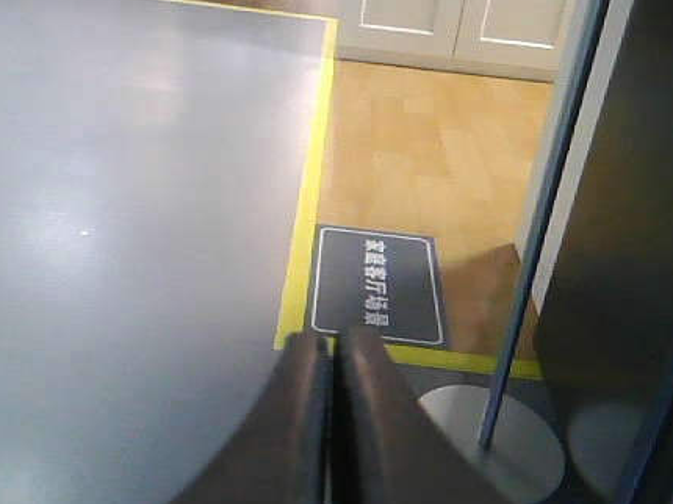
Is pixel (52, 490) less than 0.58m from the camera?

nope

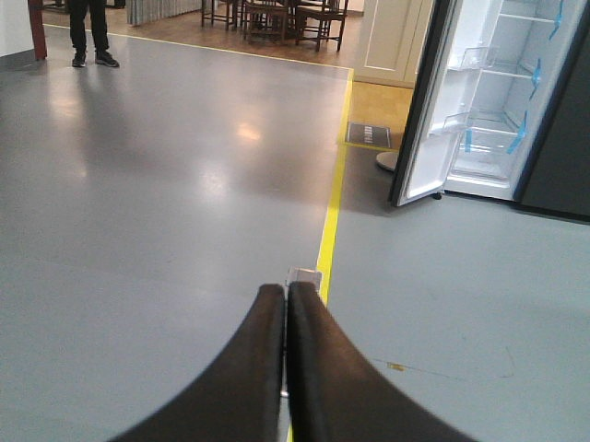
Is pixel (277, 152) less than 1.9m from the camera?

nope

